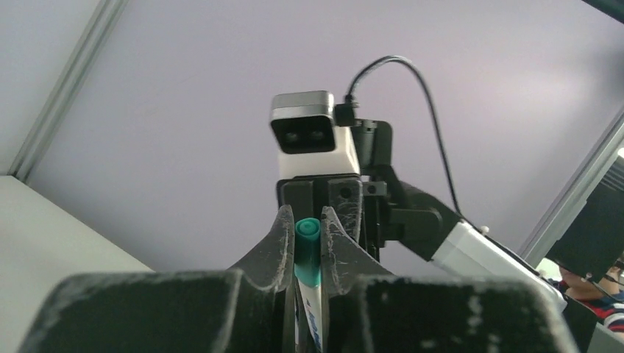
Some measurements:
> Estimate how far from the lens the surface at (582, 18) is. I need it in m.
Its depth is about 0.63 m.
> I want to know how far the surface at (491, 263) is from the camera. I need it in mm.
Roughly 317 mm.
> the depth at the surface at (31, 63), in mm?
Looks like 624 mm.
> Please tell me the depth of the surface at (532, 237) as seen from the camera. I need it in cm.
65 cm.
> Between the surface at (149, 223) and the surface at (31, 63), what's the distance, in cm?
Estimated: 39 cm.
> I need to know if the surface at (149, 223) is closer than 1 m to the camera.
yes
